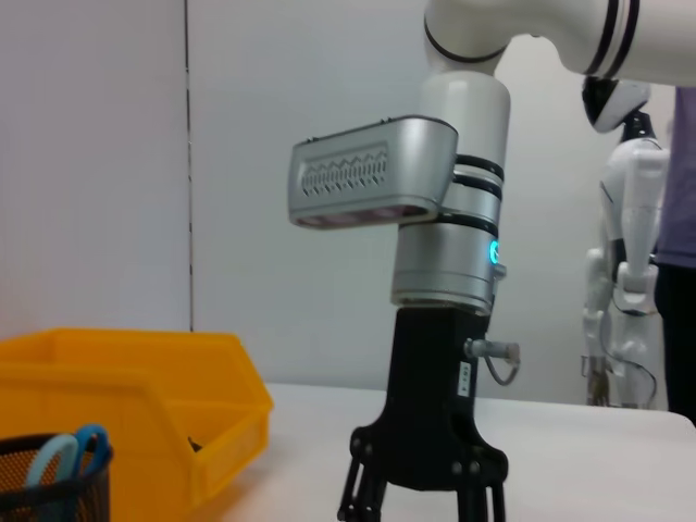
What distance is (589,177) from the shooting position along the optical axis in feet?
7.85

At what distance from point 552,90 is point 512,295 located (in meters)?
0.76

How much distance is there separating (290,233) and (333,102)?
17.5 centimetres

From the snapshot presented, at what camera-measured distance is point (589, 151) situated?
2387 millimetres

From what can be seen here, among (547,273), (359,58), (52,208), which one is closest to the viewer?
(52,208)

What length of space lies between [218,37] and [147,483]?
0.59 meters

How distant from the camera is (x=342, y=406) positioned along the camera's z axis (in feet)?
2.54

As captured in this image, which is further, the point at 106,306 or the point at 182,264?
the point at 182,264

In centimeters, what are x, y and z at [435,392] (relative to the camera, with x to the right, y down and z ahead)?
(5.2, 7.0, 36.3)

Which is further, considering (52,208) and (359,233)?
(359,233)

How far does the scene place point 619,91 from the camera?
2.00 meters

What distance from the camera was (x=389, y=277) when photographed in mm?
848

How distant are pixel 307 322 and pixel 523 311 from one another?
1.77 meters

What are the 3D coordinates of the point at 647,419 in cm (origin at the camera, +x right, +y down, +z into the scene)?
(32.8, 16.6, 71.5)

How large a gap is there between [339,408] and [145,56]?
1.529 feet

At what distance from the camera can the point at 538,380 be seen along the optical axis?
97.97 inches

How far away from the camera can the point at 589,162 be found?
2.39m

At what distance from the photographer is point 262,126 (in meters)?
0.85

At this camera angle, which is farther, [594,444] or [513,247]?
[513,247]

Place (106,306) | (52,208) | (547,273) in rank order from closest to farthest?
(52,208), (106,306), (547,273)

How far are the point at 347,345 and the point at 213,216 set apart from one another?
0.25 metres

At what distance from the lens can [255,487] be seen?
1.789ft

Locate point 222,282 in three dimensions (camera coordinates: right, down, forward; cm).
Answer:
(-15.8, 2.5, 88.8)
